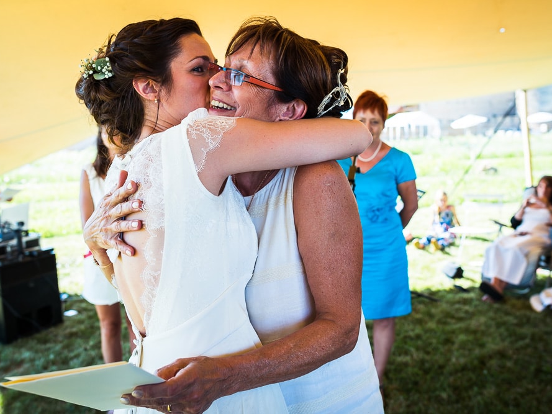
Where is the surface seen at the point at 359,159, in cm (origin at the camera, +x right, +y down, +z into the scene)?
(63, -36, 356)

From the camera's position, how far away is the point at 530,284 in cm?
551

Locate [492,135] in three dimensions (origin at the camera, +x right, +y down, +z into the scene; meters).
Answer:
(3.45, -1.14, 7.46)

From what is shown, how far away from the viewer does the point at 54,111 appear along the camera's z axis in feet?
13.6

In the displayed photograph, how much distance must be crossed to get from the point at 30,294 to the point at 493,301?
5.02 m

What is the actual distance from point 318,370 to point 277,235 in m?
0.39

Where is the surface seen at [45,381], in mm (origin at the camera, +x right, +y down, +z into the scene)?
(-373, 282, 763)

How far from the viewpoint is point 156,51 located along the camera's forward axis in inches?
62.5

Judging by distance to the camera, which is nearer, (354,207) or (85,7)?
(354,207)

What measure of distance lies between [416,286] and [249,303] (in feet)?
16.3

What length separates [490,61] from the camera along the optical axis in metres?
4.98

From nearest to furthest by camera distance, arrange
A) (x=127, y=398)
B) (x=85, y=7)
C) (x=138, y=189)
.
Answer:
(x=127, y=398), (x=138, y=189), (x=85, y=7)

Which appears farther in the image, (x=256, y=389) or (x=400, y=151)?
(x=400, y=151)

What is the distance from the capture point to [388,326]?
3269 mm

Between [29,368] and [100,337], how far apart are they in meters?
0.71

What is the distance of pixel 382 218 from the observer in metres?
3.33

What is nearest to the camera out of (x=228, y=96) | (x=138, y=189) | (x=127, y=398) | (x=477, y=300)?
(x=127, y=398)

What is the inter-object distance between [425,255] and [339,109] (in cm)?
624

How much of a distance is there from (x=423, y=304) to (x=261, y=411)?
4.46 metres

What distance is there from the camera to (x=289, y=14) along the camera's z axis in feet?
11.0

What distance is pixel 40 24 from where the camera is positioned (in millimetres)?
2719

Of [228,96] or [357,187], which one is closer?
[228,96]

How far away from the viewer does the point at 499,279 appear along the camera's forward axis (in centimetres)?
547
